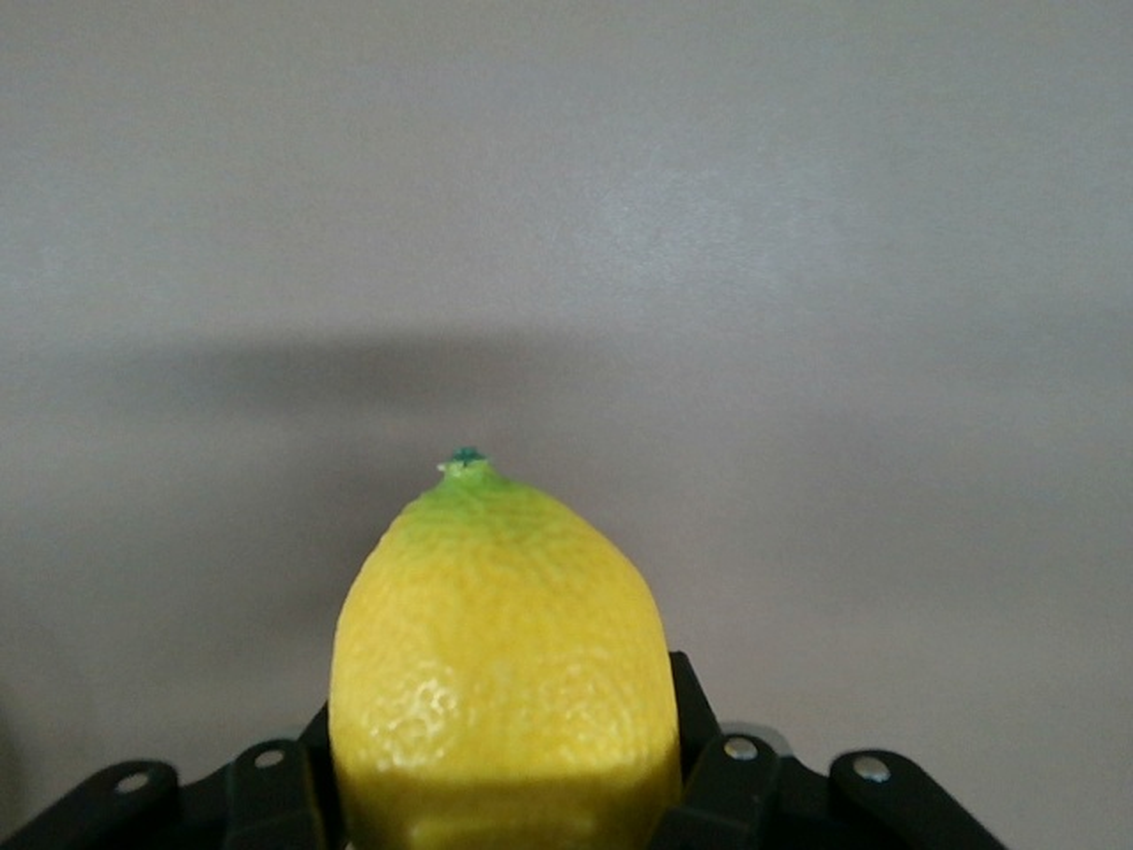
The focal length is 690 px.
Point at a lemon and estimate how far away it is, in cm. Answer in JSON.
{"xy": [505, 703], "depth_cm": 9.7}
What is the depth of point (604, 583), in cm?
11.3
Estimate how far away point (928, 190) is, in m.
0.264
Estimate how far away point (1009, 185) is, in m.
0.264
